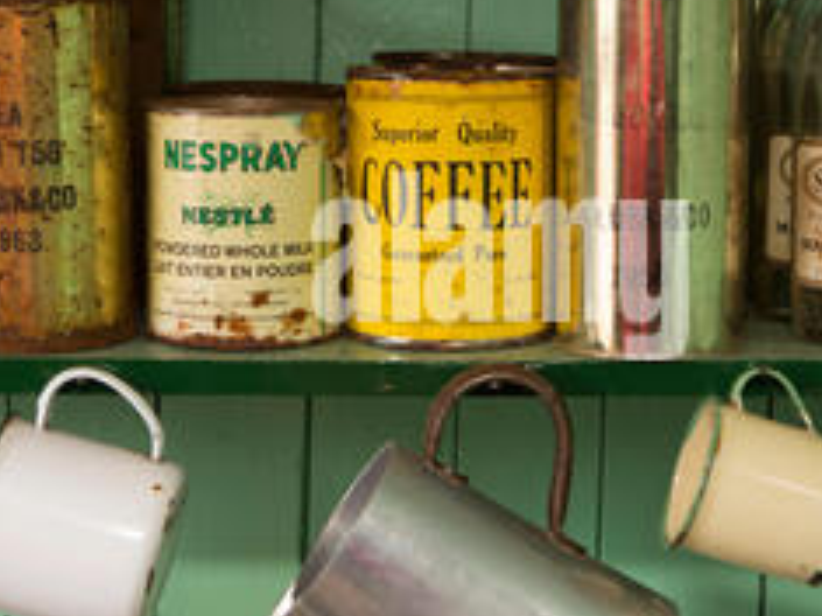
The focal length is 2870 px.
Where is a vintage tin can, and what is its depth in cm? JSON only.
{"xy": [655, 159], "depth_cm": 160.4}
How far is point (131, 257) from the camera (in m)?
1.65
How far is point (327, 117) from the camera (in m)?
1.63
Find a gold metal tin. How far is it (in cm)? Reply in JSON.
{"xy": [26, 162], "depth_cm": 159.4}
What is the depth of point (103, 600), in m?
1.58
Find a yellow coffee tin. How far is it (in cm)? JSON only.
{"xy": [449, 201], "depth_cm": 160.7}
